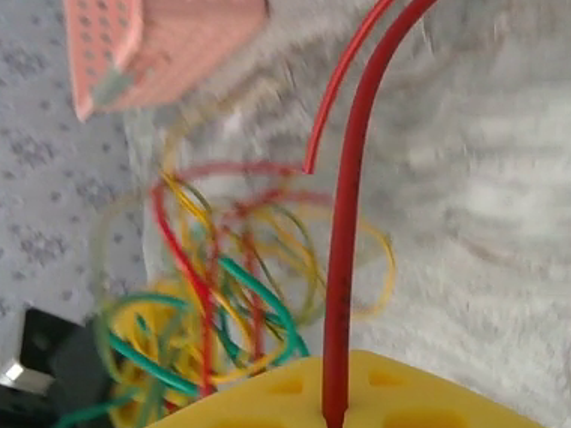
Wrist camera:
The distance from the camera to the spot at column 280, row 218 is 37.0 cm.
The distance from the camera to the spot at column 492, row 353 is 22.7 cm.
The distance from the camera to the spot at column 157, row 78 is 41.7 cm.
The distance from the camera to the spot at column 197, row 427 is 7.3 cm.
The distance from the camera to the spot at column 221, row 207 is 45.5 cm.
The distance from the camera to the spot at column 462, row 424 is 7.1 cm.
